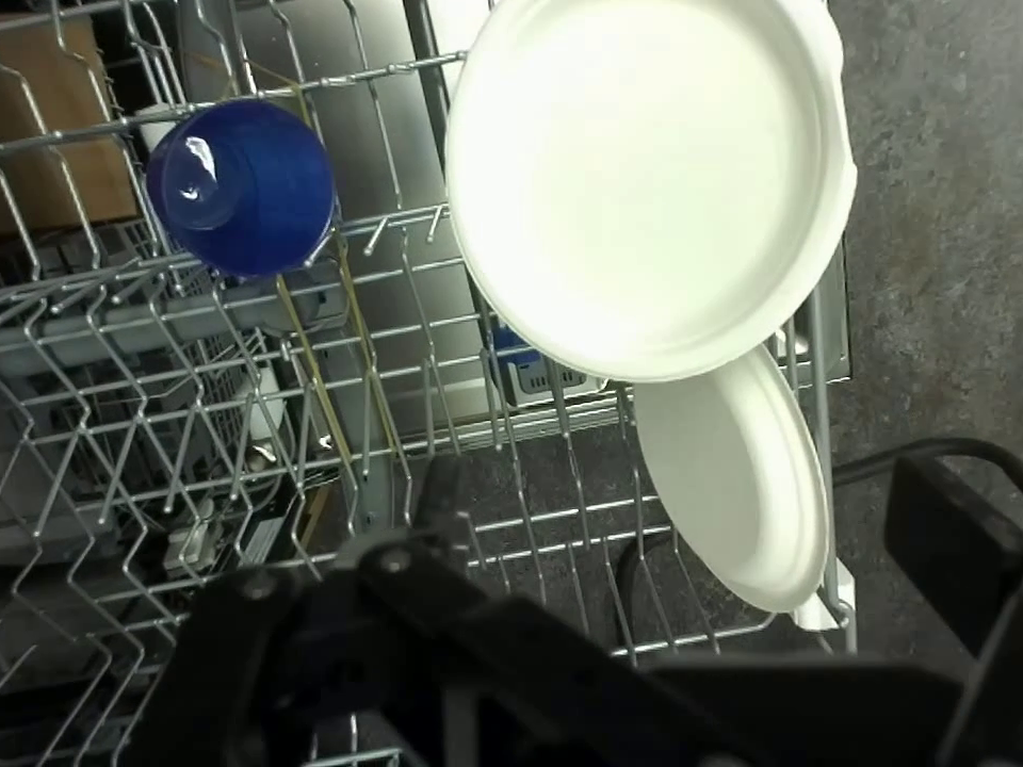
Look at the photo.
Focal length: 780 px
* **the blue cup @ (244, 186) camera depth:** 34.3 cm.
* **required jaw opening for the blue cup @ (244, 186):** 7.7 cm.
